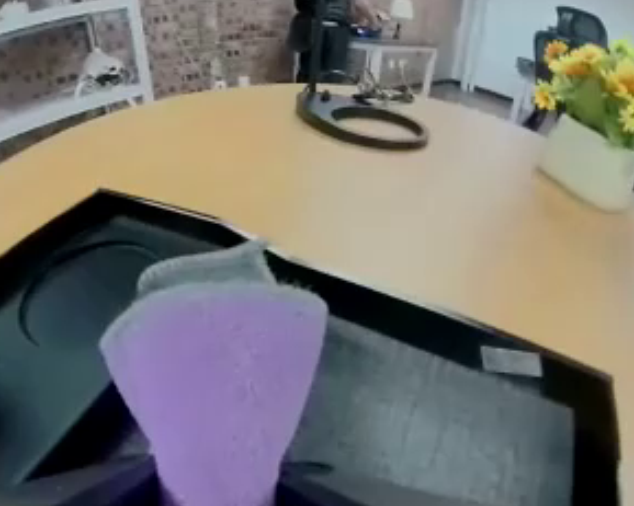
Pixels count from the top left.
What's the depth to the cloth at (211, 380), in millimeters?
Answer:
83
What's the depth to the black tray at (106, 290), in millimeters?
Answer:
147
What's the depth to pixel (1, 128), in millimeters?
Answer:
971
